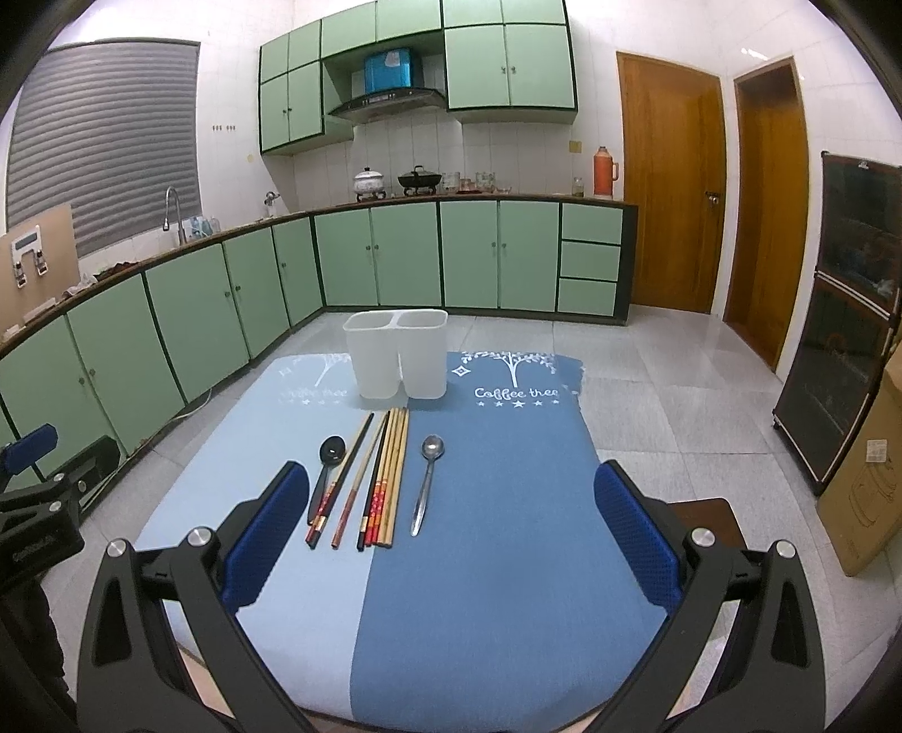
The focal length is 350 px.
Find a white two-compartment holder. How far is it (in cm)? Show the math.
Position in the image: (398, 353)
Endpoints: (349, 354), (447, 354)
Size in the image = 447 − 349 = 98 px
Actual size ≈ 14.8 cm
Depth = focal length × actual size / size in the image = 350 × 14.8 / 98 = 52.9 cm
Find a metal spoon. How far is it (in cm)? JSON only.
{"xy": [432, 446], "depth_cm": 43.2}
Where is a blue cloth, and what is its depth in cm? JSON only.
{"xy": [496, 508], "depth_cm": 35.0}
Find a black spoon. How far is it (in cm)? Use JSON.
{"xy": [332, 449], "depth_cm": 42.3}
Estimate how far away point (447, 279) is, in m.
2.179
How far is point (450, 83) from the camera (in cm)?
159.6
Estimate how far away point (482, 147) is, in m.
2.144
